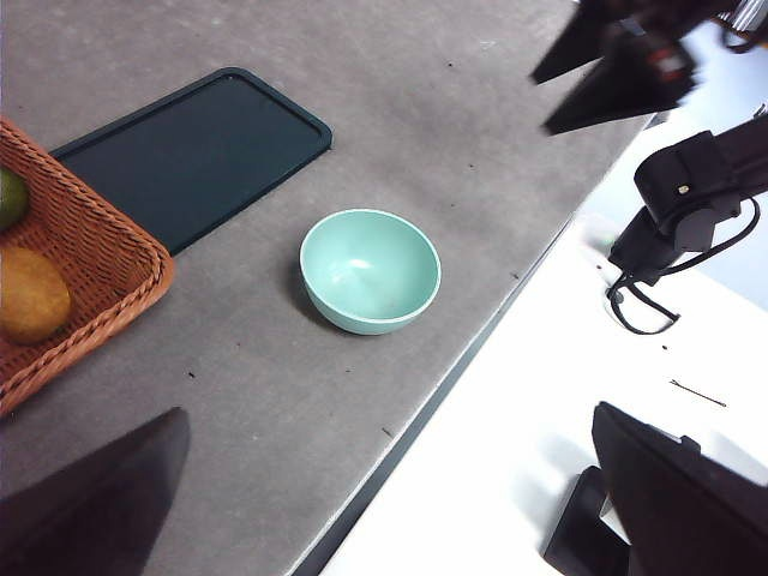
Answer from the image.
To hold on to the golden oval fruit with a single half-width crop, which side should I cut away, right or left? right
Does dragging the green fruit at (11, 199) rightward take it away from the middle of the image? no
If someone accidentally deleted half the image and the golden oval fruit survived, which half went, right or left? right
